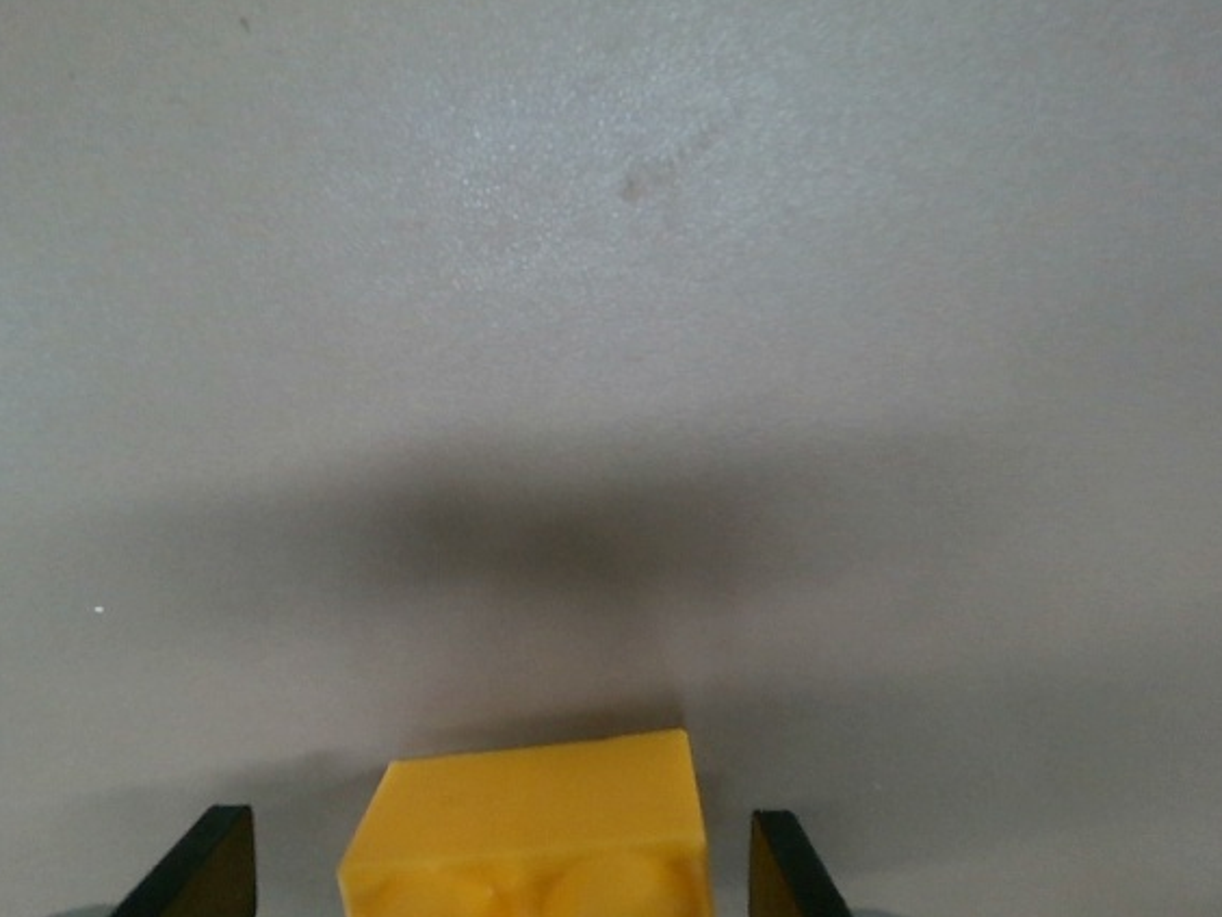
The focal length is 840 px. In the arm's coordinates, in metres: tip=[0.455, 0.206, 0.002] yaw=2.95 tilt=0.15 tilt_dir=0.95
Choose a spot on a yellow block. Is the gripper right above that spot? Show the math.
Yellow block: pixel (512, 879)
Where the gripper would land: (506, 827)
Gap right in the image ≈ 0.005 m
Gap up in the image ≈ 0.008 m (measured in the arm's xy plane; from this camera angle, the point appears below the landing spot)
Image right, in the arm's axes = (cos(yaw), sin(yaw)) = (cos(2.95), sin(2.95)) = (-0.982, 0.190)
Image up, in the arm's axes = (-sin(yaw), cos(yaw)) = (-0.190, -0.982)
Move = gap right × image right + gap up × image up = 0.005 × (-0.982, 0.190) + 0.008 × (-0.190, -0.982) = (-0.006, -0.007) m
Goal = tip + move = (0.455, 0.206) + (-0.006, -0.007) = (0.449, 0.199) m
Length of the move = √((-0.006)² + (-0.007)²) = 0.009 m
Lined up (within 0.02 m)? 0.009 < 0.02, so yes
